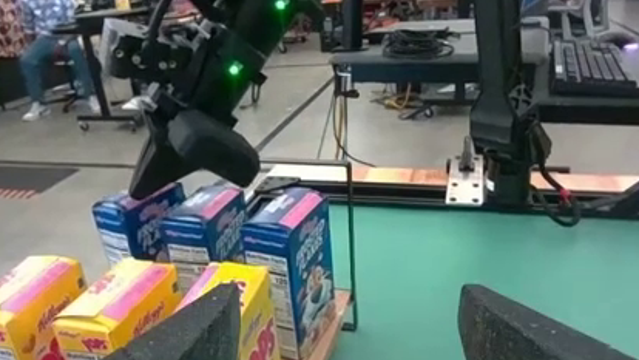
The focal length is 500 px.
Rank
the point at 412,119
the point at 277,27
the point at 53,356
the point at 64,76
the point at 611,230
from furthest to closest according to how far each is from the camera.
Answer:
the point at 64,76, the point at 412,119, the point at 611,230, the point at 277,27, the point at 53,356

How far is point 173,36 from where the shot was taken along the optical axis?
36.6 centimetres

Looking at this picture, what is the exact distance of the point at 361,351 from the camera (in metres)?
0.468

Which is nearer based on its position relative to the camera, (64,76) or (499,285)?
(499,285)

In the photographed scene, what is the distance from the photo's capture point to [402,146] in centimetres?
358.7

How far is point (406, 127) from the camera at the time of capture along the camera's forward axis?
394.6 cm

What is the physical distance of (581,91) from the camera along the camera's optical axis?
3.296 feet

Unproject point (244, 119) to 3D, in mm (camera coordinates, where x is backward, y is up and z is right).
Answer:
(-4379, 516, -654)

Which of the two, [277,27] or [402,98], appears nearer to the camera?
[277,27]

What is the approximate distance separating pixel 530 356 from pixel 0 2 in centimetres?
620.5

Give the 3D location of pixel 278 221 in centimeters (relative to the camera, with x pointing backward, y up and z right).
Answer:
(-36.2, -3.1, -3.0)

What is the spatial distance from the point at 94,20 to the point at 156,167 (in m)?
4.433

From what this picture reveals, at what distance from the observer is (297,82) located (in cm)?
546.5

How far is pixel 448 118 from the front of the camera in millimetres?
4067

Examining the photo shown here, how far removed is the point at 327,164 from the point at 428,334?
49.6cm

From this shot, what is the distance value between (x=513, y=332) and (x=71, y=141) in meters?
4.662

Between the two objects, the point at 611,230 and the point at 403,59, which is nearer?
the point at 611,230

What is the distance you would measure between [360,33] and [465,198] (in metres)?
0.624

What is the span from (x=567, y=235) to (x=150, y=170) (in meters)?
0.510

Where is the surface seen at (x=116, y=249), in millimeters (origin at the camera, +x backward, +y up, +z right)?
(-424, -60, -176)

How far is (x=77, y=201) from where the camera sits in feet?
9.963

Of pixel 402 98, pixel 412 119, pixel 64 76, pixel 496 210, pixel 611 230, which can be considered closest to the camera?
pixel 611 230

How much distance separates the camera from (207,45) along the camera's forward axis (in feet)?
1.204
